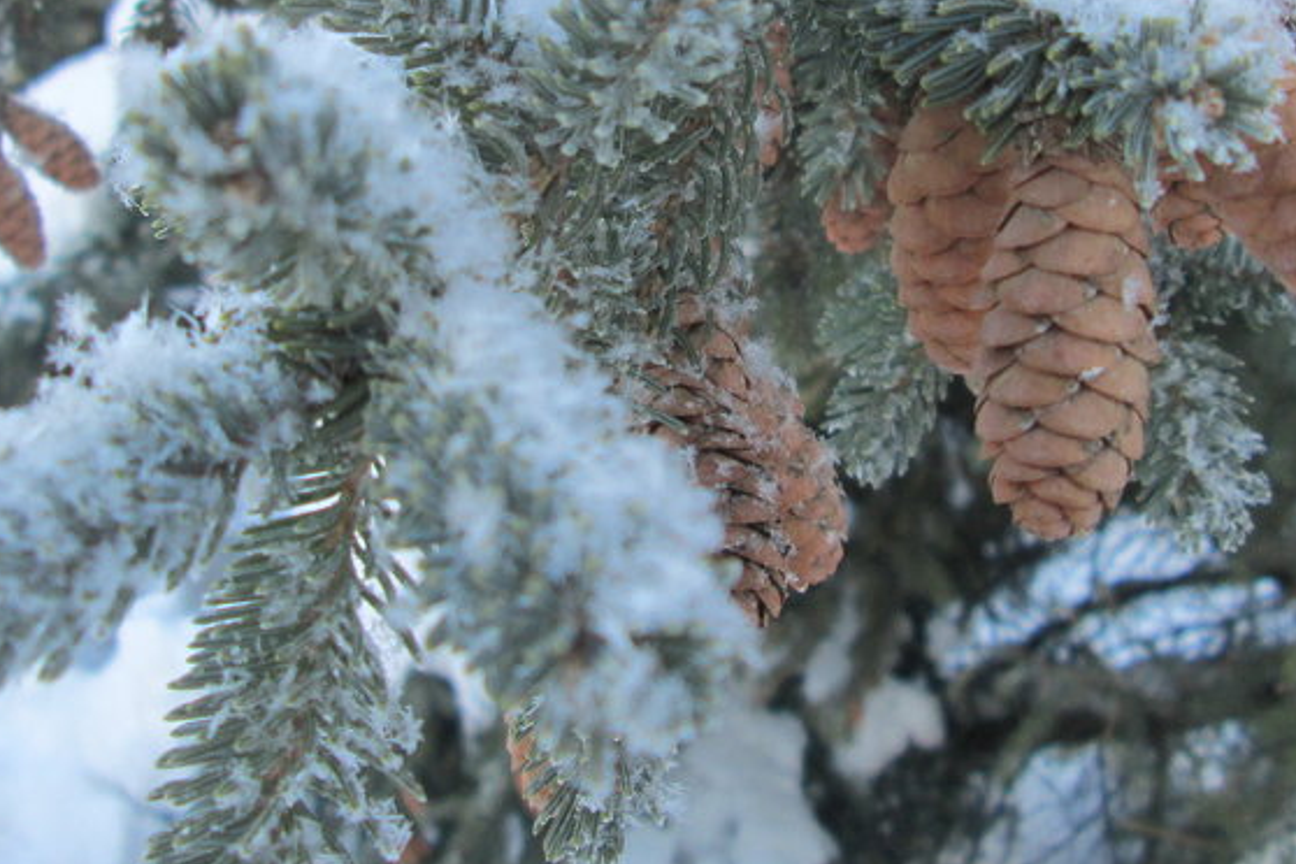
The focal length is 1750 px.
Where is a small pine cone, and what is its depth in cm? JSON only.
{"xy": [1069, 342], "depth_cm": 29.1}
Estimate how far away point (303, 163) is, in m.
0.24
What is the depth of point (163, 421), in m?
0.28
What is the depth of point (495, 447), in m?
0.24
